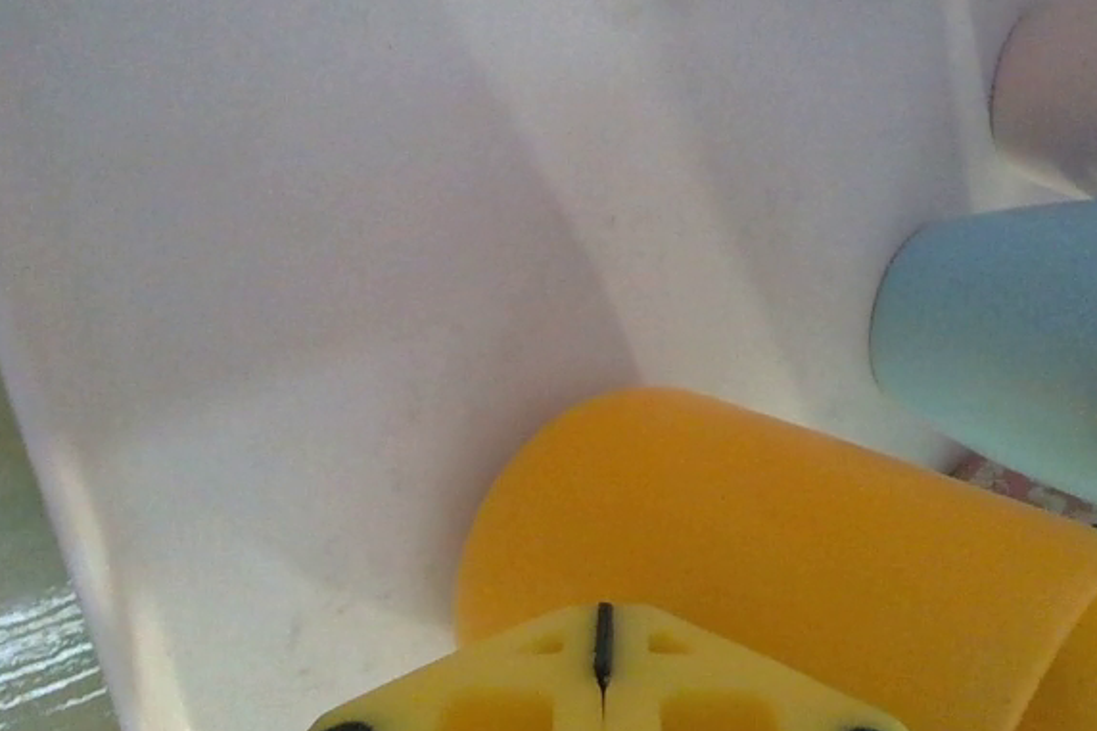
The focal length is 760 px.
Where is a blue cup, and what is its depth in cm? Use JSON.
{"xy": [1042, 330], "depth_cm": 18.1}
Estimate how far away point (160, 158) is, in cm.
10.5
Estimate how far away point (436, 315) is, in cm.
13.7
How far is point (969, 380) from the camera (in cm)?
19.9
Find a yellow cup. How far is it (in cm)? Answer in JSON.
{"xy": [977, 614], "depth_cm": 8.6}
